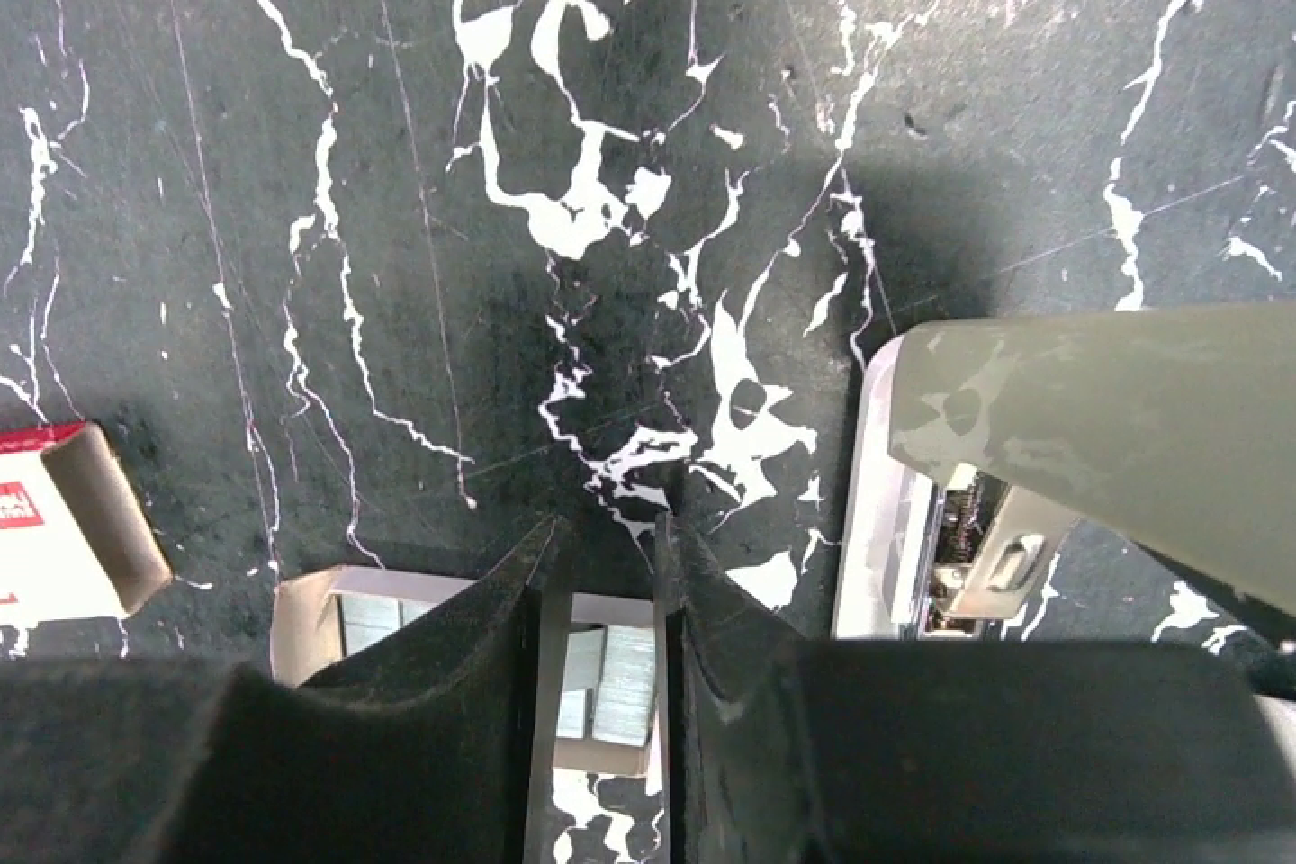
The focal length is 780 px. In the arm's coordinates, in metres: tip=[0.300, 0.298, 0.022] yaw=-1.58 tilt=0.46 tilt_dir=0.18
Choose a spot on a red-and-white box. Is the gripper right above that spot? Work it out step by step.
Red-and-white box: at (20, 540)
Going straight down, the gripper lands at: (612, 513)
Error right in the image ~ -0.111 m
Error up in the image ~ -0.001 m
Image right, in the arm's axes = (cos(yaw), sin(yaw)) = (cos(-1.58), sin(-1.58)) = (-0.009, -1.000)
Image up, in the arm's axes = (-sin(yaw), cos(yaw)) = (1.000, -0.009)
Move = error right * image right + error up * image up = -0.111 * (-0.009, -1.000) + (-0.001) * (1.000, -0.009) = (0.000, 0.111) m
New position = tip + move = (0.300, 0.298) + (0.000, 0.111) = (0.300, 0.409) m
Distance to move = sqrt(0.000**2 + 0.111**2) = 0.111 m
Lined up (within 0.02 m)? 0.111 >= 0.02, so no
